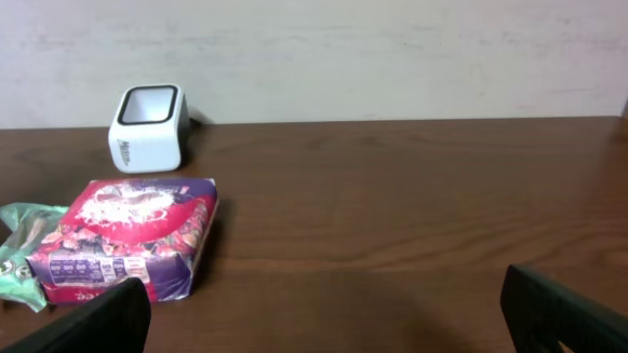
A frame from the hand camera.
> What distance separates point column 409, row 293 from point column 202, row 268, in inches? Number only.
7.4
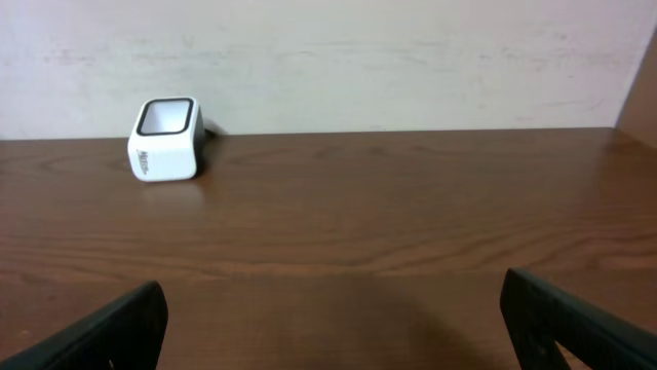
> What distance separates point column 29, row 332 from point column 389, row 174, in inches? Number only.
16.5
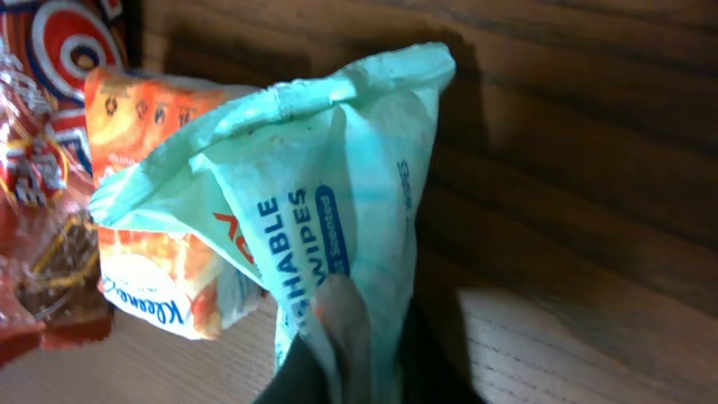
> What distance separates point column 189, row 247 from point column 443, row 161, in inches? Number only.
2.8
